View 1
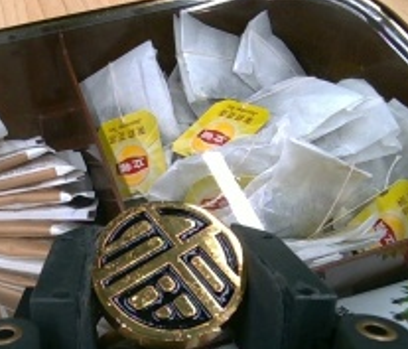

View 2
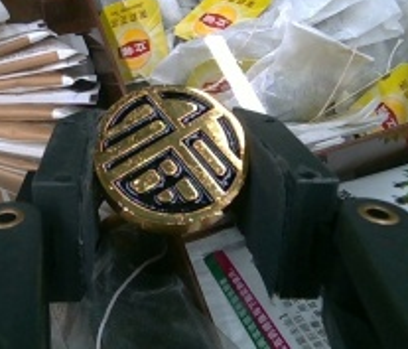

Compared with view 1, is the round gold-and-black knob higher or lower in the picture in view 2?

higher

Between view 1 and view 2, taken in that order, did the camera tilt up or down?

down

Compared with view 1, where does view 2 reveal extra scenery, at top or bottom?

bottom

